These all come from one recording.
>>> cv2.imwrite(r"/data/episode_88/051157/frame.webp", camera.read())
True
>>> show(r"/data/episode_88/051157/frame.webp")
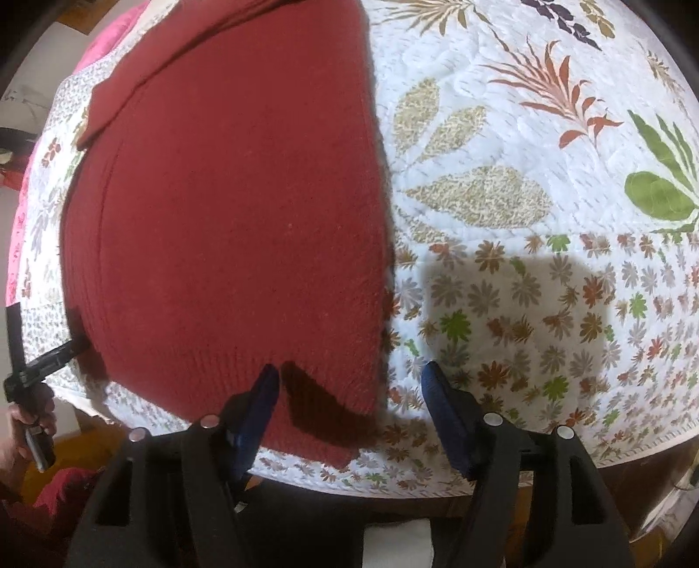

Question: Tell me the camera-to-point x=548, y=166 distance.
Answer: 9.6 cm.

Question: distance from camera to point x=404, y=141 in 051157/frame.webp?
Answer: 12.4 cm.

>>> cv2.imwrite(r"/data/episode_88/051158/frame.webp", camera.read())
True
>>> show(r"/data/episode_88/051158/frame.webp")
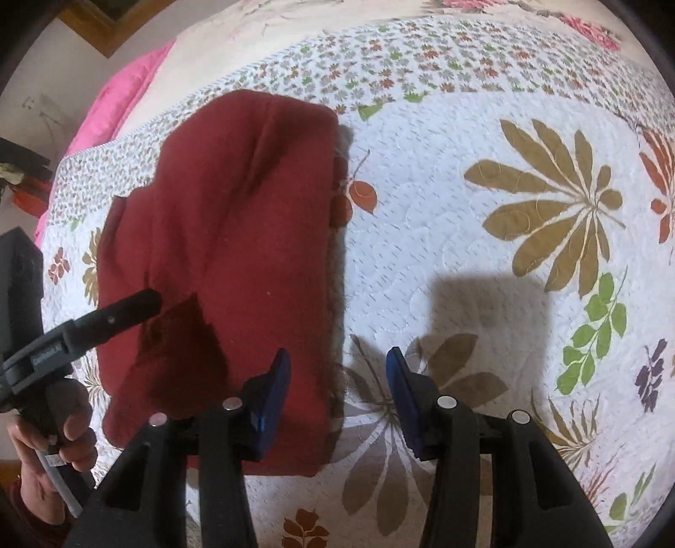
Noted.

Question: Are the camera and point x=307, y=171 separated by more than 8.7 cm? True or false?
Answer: True.

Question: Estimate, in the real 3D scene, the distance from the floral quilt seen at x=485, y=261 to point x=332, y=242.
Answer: 11.8 cm.

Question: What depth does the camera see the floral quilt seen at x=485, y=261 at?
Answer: 16.2 cm.

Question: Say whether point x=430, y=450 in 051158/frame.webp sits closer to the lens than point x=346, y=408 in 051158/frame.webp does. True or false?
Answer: True.

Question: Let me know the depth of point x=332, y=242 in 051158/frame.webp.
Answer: 20.3 cm.

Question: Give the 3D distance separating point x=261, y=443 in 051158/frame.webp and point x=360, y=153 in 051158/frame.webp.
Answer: 20.9 cm.

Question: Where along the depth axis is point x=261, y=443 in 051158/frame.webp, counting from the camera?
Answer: 6.7 cm.

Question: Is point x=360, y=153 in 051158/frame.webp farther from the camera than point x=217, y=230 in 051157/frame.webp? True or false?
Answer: True.

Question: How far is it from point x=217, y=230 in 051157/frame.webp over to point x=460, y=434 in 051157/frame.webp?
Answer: 16.8 cm.

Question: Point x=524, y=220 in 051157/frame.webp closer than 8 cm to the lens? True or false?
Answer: False.

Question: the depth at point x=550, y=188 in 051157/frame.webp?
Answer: 9.7 cm.

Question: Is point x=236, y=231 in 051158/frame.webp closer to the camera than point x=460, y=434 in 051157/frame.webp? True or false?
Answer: False.

